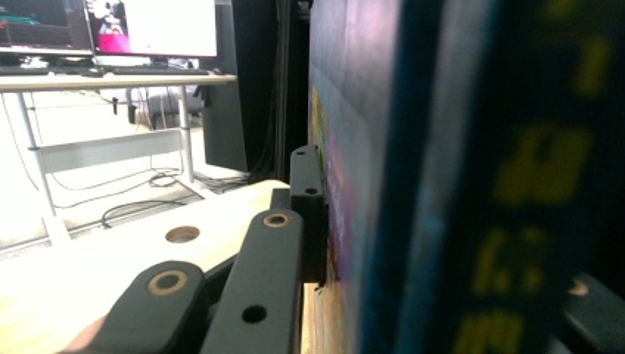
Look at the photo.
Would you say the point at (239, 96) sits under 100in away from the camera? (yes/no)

Yes.

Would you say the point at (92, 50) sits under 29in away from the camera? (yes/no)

No.

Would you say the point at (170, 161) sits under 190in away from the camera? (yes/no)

Yes.

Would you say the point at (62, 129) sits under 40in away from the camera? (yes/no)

No.

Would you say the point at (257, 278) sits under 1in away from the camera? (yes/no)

No.

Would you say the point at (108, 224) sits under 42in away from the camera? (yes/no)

No.

